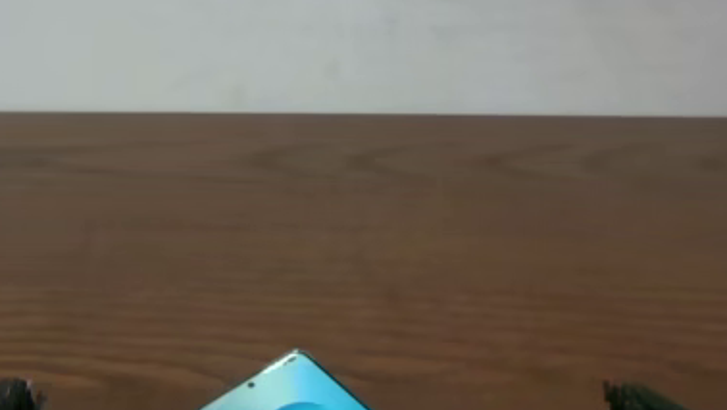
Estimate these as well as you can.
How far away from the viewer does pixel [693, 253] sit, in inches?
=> approx. 18 inches
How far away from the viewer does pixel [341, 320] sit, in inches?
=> approx. 14 inches
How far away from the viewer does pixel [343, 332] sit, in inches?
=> approx. 14 inches
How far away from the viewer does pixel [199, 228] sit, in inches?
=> approx. 17 inches
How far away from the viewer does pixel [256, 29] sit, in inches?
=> approx. 23 inches
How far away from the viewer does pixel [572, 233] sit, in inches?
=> approx. 18 inches
